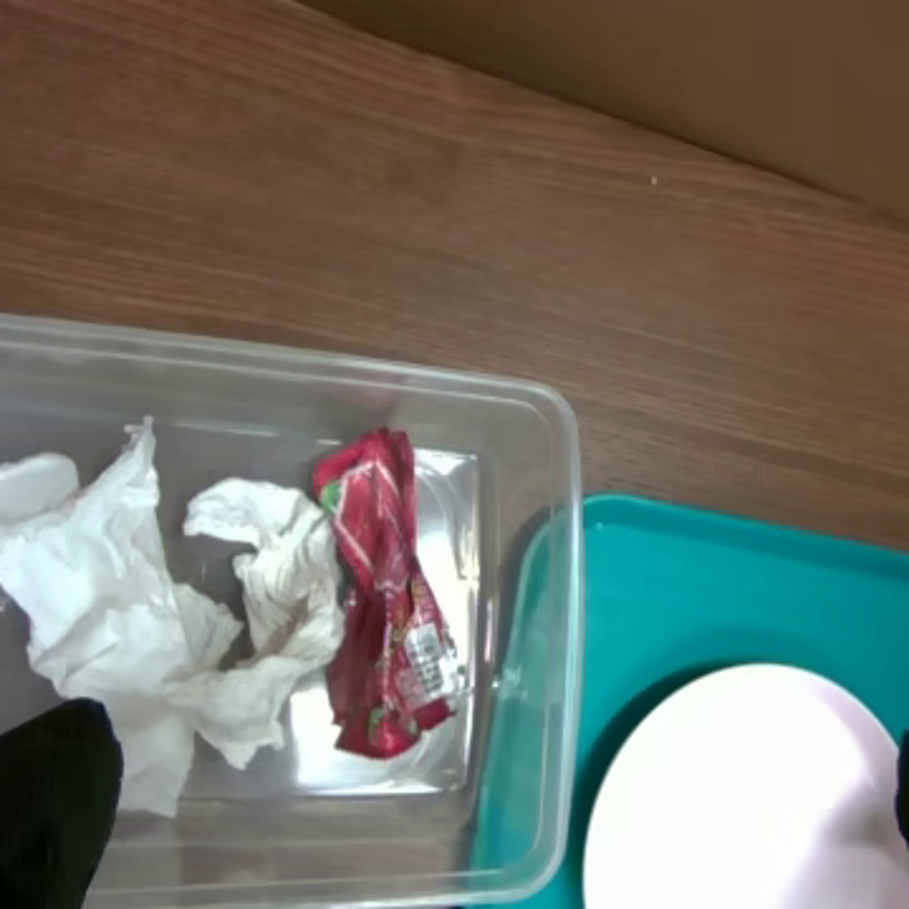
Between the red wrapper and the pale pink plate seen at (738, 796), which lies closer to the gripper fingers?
The red wrapper is nearest.
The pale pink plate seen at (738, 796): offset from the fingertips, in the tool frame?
Move 11.3 cm to the right, 26.5 cm down and 22.6 cm forward.
